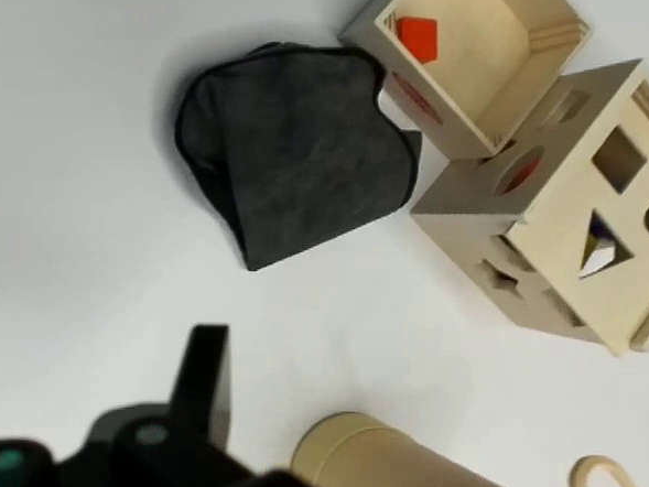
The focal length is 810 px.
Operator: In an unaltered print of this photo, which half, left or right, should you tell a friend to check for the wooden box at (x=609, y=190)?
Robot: right
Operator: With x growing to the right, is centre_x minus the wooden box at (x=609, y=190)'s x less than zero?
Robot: yes
